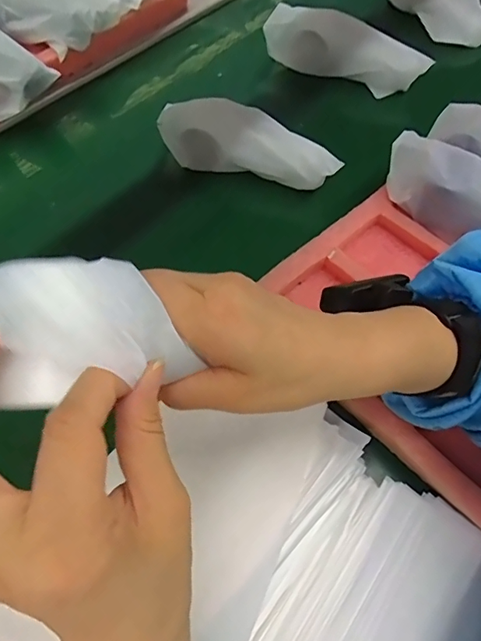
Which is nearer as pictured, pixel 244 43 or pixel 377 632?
pixel 377 632

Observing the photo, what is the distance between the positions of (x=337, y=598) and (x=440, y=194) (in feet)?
1.14

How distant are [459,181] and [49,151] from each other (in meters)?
0.47

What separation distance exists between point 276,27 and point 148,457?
587 millimetres

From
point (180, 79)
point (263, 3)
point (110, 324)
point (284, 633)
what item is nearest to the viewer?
point (110, 324)

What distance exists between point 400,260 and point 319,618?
0.31 metres

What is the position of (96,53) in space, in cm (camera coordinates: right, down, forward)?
(-18.3, -34.1, 61.4)

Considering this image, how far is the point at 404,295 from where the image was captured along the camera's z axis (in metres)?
0.33

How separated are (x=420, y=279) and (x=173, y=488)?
0.805ft

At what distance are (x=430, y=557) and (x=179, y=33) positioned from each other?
2.457ft

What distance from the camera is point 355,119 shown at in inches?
25.02

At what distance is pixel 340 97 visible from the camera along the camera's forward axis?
0.62 meters

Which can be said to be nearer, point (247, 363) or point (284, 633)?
point (247, 363)

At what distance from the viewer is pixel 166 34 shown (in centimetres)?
68.7

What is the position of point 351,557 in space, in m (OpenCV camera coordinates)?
(0.080, 0.172, 0.349)

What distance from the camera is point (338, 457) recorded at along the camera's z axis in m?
0.35

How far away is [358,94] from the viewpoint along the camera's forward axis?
0.62 m

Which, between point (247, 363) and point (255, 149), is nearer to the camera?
point (247, 363)

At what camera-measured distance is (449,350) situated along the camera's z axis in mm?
300

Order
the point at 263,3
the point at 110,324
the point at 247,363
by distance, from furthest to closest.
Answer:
the point at 263,3, the point at 247,363, the point at 110,324

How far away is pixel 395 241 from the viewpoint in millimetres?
474

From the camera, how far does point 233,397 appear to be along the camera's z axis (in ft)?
0.80

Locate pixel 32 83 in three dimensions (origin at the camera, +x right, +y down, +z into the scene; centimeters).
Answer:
(-22.4, -25.5, 51.8)
